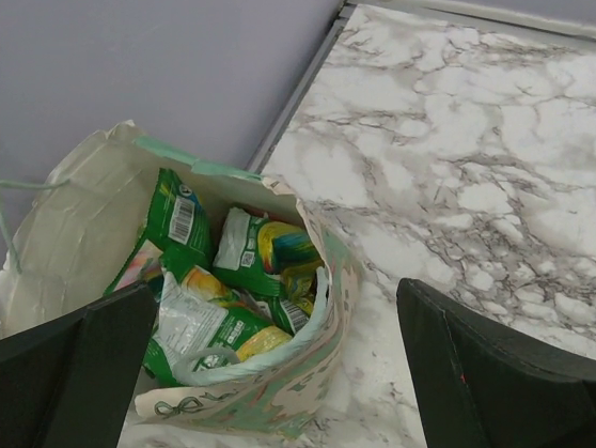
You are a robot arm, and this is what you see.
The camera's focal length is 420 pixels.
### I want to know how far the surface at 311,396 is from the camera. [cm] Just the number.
31.6

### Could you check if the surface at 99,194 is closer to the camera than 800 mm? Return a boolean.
True

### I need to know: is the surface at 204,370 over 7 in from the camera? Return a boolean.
True

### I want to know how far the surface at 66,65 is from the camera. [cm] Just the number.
29.9

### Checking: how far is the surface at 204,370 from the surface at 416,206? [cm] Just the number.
32.8

